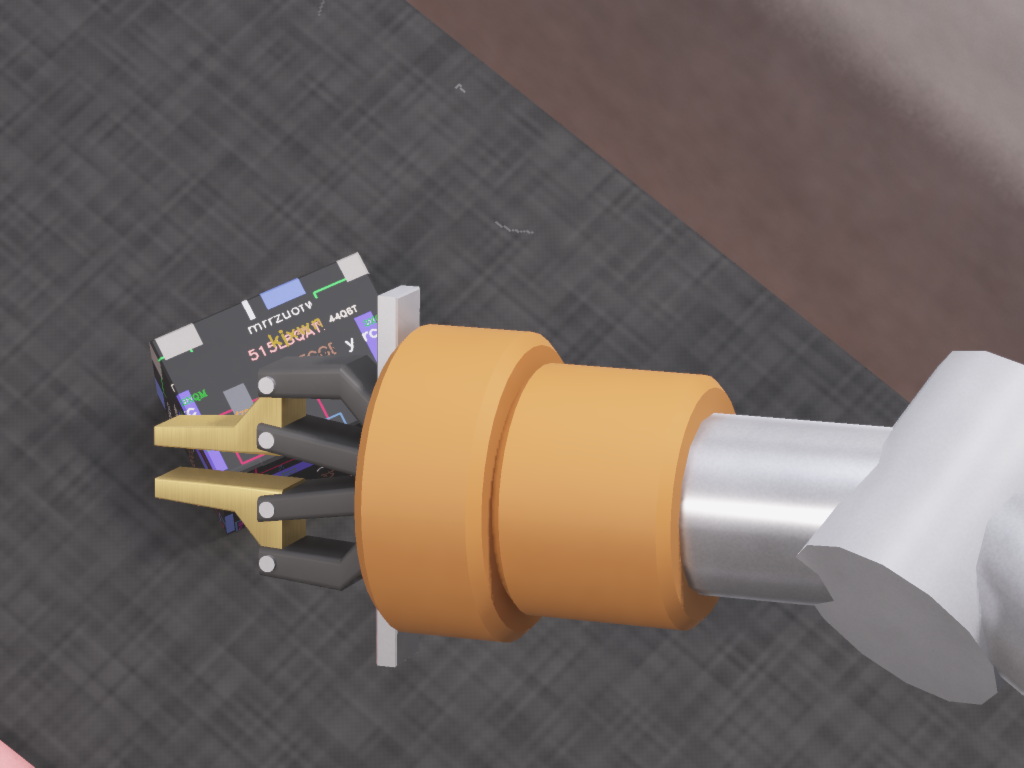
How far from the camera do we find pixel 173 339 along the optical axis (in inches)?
52.85

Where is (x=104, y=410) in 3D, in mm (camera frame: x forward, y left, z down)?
(1377, 128, 8)

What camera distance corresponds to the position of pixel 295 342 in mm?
1342

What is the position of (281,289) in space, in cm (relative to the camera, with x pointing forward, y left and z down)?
(135.0, 7.1, -2.9)

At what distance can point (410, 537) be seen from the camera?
113.6cm

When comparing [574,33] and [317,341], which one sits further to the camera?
[574,33]

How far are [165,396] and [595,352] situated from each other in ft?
0.449

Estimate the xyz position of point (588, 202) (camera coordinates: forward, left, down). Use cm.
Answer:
(140.9, -2.5, -5.8)

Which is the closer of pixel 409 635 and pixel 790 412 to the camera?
pixel 409 635

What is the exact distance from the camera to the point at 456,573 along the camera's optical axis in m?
1.136

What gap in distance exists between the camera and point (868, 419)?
137.7 cm

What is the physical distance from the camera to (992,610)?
108.7cm

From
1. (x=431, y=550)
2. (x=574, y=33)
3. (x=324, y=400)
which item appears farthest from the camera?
(x=574, y=33)

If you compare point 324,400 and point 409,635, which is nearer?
point 409,635

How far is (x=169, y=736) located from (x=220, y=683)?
0.023 meters

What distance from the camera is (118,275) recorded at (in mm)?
1397

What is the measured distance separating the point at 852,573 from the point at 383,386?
0.134 m

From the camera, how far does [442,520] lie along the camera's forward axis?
3.713ft

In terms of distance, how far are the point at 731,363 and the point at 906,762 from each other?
0.468ft

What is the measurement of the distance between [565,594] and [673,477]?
0.045 m

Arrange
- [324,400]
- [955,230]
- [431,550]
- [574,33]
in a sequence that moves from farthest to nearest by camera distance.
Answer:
1. [574,33]
2. [955,230]
3. [324,400]
4. [431,550]

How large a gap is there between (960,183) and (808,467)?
2.440ft

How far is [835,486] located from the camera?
3.660ft
